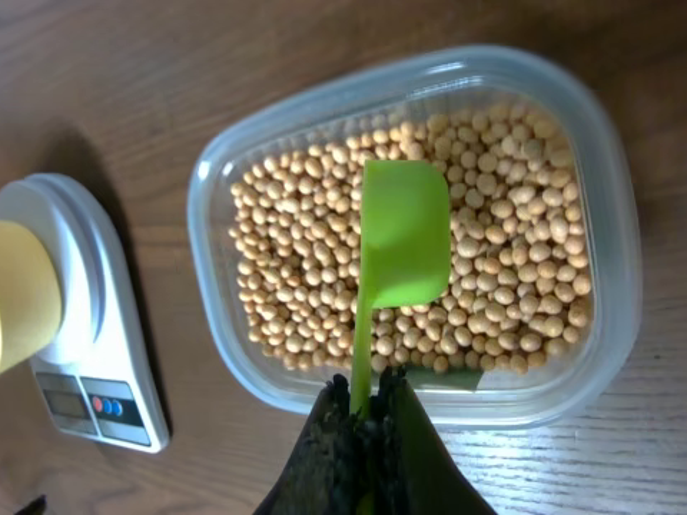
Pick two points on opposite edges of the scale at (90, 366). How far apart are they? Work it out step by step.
True size ≈ 22.0 cm
Edges: (39, 173), (114, 444)
Size in the image = √((114 − 39)² + (444 − 173)²) = 281 px
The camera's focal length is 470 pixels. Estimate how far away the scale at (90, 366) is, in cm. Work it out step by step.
Distance = focal length × true size / size in the image = 470 × 22.0 / 281 = 36.8 cm
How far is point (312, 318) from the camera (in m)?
0.194
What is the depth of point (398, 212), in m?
0.117
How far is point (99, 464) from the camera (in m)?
0.422
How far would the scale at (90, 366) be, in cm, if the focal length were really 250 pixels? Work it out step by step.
Distance = focal length × true size / size in the image = 250 × 22.0 / 281 = 19.6 cm
